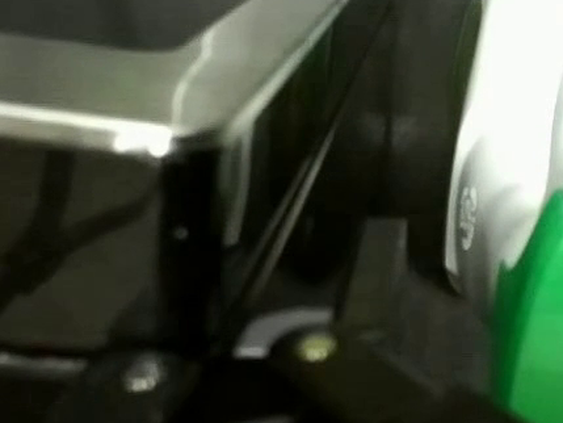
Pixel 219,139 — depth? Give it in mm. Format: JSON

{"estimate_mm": 117}

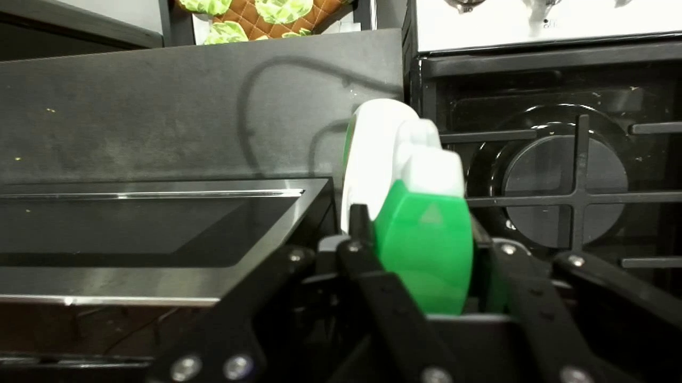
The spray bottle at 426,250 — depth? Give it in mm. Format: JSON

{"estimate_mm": 131}

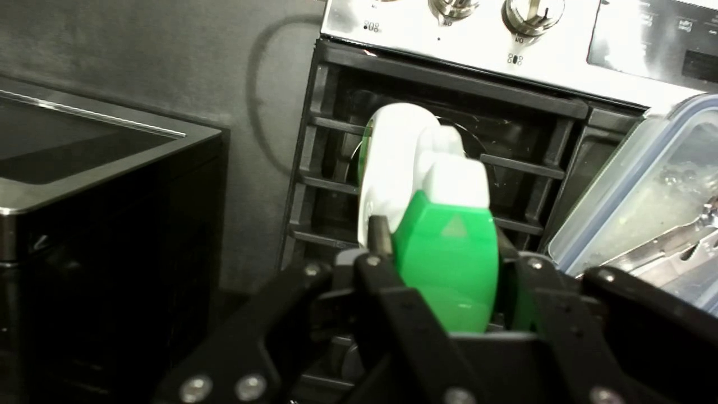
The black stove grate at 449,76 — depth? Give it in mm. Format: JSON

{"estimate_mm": 376}

